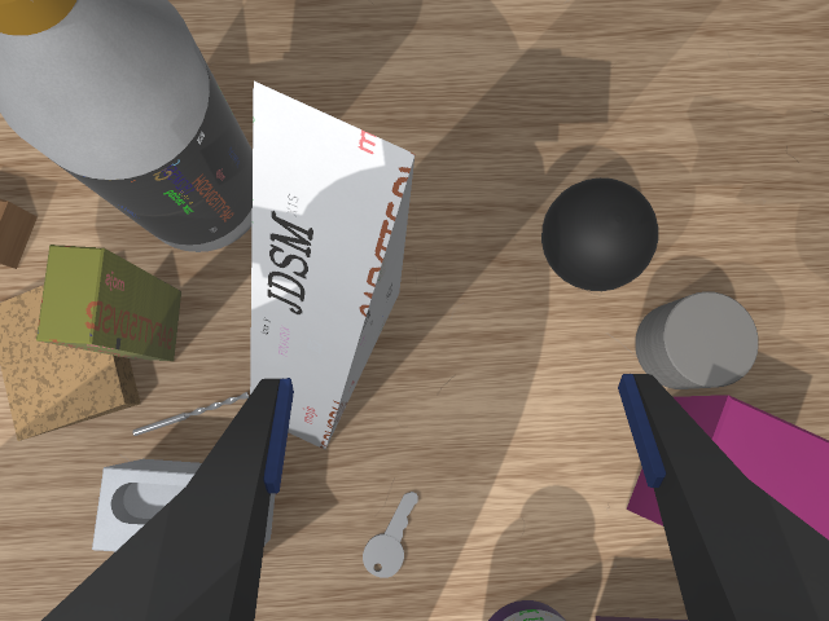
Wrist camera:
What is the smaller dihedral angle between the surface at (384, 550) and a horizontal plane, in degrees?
about 0°
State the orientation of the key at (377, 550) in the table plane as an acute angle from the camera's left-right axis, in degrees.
about 54°
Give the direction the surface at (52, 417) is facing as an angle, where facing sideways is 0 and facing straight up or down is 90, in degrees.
about 72°
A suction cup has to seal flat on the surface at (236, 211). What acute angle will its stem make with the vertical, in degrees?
about 90°
